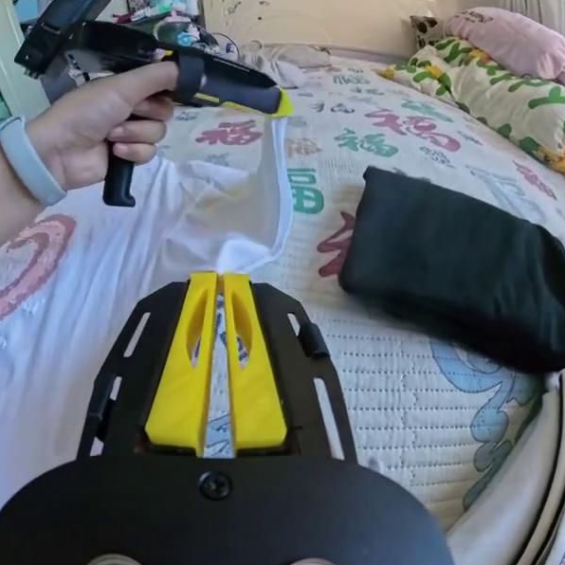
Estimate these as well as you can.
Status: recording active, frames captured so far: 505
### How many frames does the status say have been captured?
505 frames

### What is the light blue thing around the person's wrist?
It is a wristband.

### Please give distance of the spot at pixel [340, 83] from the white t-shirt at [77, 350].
35.9 inches

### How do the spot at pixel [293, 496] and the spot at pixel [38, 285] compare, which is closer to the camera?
the spot at pixel [293, 496]

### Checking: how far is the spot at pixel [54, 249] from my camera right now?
8.9 inches

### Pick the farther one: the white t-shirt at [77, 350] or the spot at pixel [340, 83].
the spot at pixel [340, 83]

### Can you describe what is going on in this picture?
A person's hand holds a black and yellow gripper that is lifting part of a white cloth on a bed, with a folded black cloth lying nearby and a second gripper in the foreground.

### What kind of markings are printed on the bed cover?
Colourful Chinese characters

